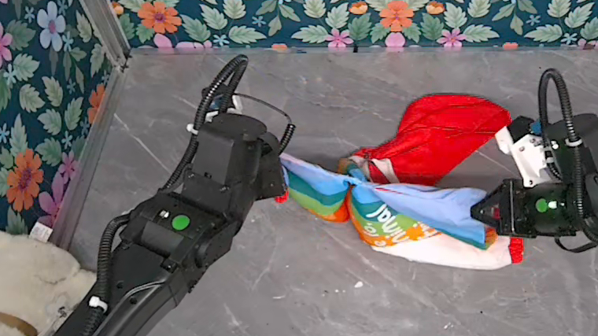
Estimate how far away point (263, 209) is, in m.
0.99
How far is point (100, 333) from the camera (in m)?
0.45
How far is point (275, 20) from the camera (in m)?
1.21
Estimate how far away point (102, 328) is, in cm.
45.6
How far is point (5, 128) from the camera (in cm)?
90.7
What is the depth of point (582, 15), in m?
1.20
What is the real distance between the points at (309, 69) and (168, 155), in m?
0.33
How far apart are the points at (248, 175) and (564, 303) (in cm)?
57.5
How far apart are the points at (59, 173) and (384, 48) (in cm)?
68.4
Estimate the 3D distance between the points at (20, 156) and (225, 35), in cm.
46.0
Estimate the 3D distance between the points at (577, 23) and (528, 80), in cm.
17.3
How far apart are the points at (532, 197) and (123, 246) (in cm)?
44.1
